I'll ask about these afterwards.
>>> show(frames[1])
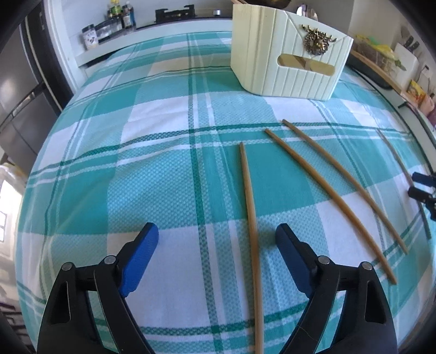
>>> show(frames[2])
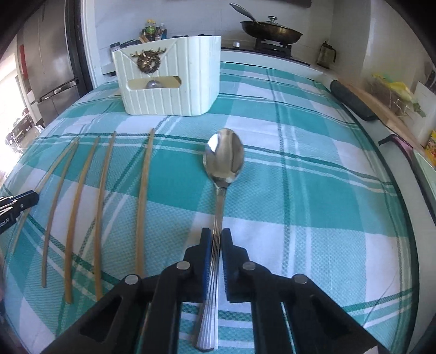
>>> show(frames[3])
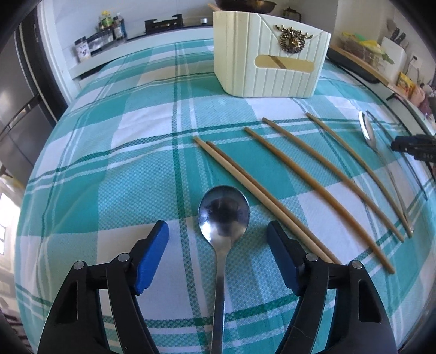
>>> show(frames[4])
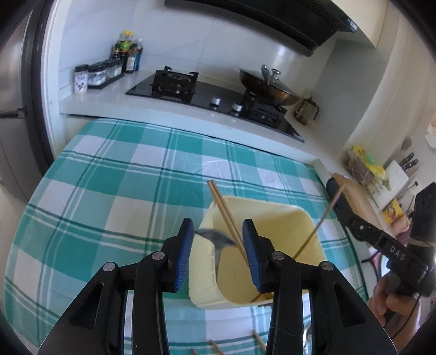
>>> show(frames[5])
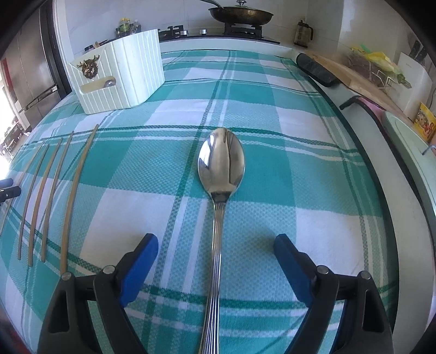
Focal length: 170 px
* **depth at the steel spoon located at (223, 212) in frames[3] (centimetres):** 10.9
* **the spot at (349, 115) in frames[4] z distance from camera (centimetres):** 63.0
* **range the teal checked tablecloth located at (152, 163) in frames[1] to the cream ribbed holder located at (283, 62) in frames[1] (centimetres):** 19.0
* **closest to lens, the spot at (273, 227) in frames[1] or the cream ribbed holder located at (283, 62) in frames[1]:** spot at (273, 227) in frames[1]
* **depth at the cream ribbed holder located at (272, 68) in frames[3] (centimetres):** 17.7
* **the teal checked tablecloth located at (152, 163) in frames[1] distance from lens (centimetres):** 14.3
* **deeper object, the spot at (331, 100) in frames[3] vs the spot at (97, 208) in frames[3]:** spot at (331, 100) in frames[3]
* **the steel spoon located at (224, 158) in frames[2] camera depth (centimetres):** 16.1
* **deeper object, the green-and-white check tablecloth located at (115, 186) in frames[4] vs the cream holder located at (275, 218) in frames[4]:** green-and-white check tablecloth
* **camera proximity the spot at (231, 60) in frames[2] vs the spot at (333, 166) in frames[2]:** spot at (333, 166) in frames[2]
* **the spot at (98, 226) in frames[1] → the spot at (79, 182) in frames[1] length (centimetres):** 6.1
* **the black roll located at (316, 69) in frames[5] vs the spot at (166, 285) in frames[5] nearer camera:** spot at (166, 285) in frames[5]
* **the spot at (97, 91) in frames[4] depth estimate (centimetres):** 44.0
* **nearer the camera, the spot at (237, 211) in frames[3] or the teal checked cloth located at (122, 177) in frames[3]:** spot at (237, 211) in frames[3]
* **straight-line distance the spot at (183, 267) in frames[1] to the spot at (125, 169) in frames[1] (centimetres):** 10.1
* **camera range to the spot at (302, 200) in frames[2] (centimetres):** 14.9
